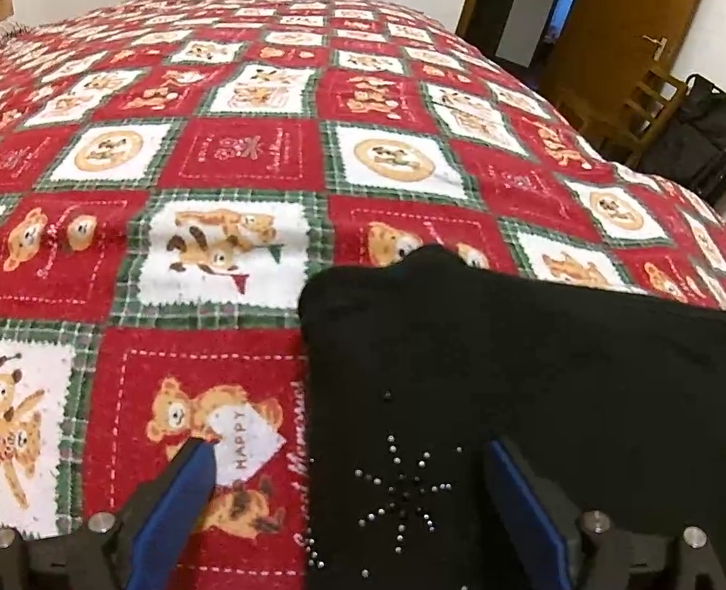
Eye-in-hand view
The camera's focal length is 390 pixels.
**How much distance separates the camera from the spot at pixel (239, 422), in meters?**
Around 0.119 m.

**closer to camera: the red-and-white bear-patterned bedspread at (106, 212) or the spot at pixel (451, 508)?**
That's the spot at pixel (451, 508).

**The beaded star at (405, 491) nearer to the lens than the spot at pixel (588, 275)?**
Yep

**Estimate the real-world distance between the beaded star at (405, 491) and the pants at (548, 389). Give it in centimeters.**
About 6.6 cm.

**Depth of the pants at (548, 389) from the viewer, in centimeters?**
12.7 cm, roughly.

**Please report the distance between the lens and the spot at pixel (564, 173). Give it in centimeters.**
29.9 cm from the camera.

